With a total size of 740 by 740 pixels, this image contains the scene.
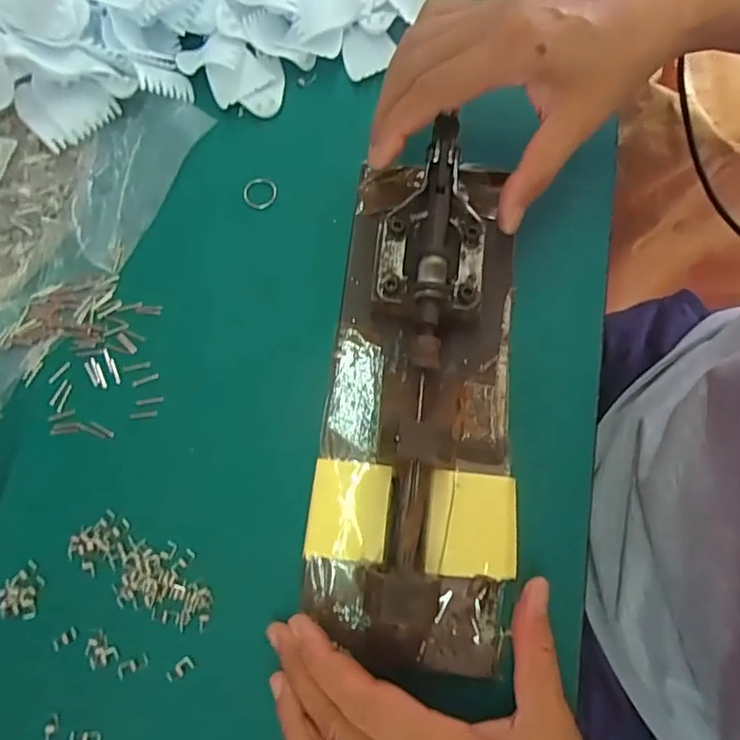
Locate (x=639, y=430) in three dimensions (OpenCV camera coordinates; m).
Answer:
(0.184, 0.041, 0.381)

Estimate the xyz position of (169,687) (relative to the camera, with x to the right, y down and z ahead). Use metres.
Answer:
(-0.102, 0.161, 0.281)

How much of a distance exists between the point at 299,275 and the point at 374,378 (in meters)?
0.084

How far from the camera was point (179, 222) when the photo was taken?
343 mm

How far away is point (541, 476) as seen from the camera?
0.981ft

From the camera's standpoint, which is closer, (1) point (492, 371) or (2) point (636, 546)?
(1) point (492, 371)

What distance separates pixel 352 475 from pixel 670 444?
19.7cm

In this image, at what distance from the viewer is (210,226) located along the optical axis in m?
0.344

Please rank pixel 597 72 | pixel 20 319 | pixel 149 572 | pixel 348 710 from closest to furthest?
pixel 348 710 → pixel 597 72 → pixel 149 572 → pixel 20 319

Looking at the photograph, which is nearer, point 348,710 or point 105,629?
point 348,710

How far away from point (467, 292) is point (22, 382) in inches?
10.24

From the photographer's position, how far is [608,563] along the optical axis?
0.371 m

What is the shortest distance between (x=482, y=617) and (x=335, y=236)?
23.4 centimetres

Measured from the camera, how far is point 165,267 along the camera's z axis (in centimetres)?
33.7

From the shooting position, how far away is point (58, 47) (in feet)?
1.070

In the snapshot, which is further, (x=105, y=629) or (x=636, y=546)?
(x=636, y=546)

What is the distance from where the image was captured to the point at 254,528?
0.305 meters

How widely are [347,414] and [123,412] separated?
0.129 metres

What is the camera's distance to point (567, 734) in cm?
23.8

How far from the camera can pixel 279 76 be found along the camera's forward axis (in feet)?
1.189

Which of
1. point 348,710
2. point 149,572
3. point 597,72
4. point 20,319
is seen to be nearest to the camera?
point 348,710

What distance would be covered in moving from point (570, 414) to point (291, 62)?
0.284 meters

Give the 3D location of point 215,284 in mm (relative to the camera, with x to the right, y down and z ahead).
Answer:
(-93, -52, 336)
